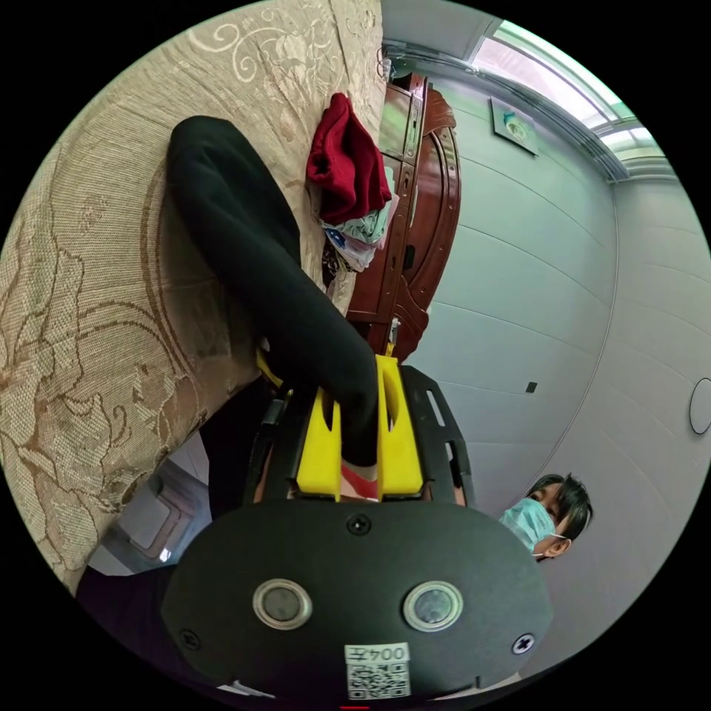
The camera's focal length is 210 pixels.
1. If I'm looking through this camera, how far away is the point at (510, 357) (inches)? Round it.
57 inches
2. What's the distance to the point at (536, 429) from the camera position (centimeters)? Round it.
169 centimeters
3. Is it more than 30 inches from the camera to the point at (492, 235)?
Yes
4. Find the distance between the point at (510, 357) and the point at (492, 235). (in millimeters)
973 millimeters
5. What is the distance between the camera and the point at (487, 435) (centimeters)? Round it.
174 centimeters
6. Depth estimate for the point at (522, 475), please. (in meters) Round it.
1.96 meters
